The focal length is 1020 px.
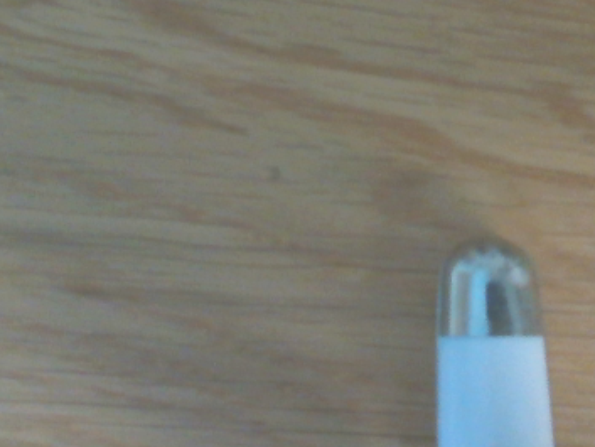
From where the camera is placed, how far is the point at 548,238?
15.5 cm

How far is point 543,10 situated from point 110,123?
7.0cm

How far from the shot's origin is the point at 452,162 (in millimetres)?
156

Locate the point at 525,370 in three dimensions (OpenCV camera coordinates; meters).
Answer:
(0.030, 0.019, 0.139)

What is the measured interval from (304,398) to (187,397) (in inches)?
0.68

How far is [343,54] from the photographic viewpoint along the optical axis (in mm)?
158

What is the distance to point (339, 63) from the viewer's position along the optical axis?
158mm

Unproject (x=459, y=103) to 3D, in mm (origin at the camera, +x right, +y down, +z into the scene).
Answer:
(25, -18, 157)

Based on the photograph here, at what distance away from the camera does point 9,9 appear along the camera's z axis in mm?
160

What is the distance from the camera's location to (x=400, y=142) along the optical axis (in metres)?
0.157

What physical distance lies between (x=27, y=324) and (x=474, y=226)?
69 mm

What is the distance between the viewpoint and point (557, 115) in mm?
156

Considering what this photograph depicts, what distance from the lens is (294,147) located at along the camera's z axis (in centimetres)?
15.7

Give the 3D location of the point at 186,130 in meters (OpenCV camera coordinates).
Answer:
(-0.017, -0.014, 0.158)

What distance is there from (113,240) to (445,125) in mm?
54

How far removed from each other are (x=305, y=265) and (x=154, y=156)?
0.095ft

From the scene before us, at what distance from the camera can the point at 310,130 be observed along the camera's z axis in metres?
0.157
